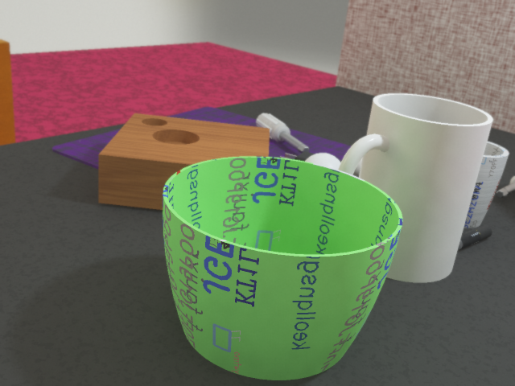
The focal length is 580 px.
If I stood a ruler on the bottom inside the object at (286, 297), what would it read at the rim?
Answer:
~77 mm.
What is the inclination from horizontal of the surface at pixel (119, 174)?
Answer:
~90 deg.
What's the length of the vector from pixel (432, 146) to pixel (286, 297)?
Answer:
~160 mm.
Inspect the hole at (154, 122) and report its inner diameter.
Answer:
~23 mm.
